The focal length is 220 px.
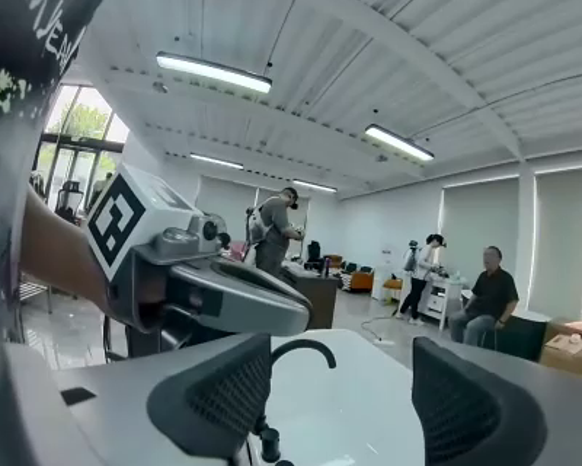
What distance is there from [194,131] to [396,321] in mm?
5431

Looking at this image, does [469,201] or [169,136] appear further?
[169,136]

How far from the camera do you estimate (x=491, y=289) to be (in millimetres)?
1695

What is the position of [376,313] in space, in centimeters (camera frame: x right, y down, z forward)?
(151.0, 149.4, 364.8)

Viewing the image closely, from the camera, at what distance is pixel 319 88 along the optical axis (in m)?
2.432

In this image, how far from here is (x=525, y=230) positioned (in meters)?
2.132

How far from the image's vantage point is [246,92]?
2.796 metres

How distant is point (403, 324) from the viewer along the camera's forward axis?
3.153 meters

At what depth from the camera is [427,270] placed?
10.366 feet

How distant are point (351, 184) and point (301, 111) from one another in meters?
2.817

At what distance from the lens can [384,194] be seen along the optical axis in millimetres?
5394

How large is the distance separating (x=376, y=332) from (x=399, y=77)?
3.328 meters

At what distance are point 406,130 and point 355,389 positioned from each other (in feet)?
11.028

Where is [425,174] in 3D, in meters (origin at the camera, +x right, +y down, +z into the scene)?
(2.737, -1.255, 3.897)

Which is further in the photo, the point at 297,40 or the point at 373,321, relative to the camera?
the point at 373,321

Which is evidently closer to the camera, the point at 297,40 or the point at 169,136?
the point at 297,40

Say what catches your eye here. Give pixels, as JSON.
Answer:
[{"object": "bathtub", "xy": [352, 441]}]

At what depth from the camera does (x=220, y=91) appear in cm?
284.5
